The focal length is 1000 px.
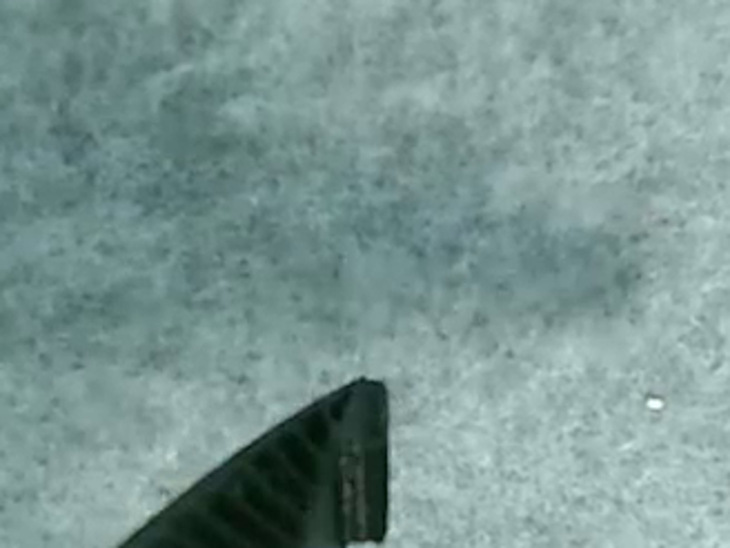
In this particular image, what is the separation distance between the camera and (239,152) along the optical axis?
13.8 centimetres

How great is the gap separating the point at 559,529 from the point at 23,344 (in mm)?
82

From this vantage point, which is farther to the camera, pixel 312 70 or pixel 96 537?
pixel 96 537

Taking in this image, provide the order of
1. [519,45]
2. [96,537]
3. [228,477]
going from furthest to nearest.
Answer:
1. [96,537]
2. [519,45]
3. [228,477]

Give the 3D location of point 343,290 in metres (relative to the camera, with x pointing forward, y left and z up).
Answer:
(0.144, 0.003, -0.002)

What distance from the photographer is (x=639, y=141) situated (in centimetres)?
13.4

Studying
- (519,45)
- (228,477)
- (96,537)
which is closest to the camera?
(228,477)

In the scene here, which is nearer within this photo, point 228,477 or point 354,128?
point 228,477

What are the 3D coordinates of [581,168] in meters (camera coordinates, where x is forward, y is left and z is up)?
(0.136, -0.030, 0.015)

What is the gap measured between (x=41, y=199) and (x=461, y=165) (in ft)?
0.19

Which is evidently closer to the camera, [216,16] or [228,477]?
[228,477]

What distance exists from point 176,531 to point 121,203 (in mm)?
56

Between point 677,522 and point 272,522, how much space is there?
0.243ft

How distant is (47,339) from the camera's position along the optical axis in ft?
0.48

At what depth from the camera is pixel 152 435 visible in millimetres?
151

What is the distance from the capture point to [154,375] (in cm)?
14.8

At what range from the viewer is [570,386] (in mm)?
145

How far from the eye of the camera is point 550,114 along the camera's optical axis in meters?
0.13

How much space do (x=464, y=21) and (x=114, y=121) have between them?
1.91 inches

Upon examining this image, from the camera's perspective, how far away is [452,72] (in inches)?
5.24

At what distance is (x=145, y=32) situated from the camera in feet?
0.44

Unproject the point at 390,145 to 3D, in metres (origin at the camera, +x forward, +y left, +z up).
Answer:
(0.137, -0.003, 0.018)
